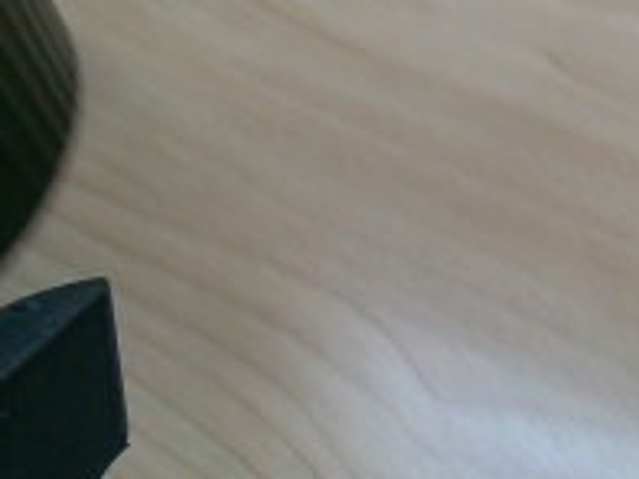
**Question:** In this photo, does the surface at [503, 70] lie less than 50 centimeters from the point the shot was taken from? Reply YES or NO.
**Answer:** YES

**Question:** Which sits closer to the camera, the surface at [396, 92] or the surface at [418, 360], in this frame?
**Answer:** The surface at [418, 360] is nearer the lens.

**Question:** What's the depth to the surface at [389, 148]?
**Answer:** Approximately 19.6 centimeters.

**Question:** The surface at [272, 57]: less than 12 centimeters from camera? Reply YES or NO.
**Answer:** NO

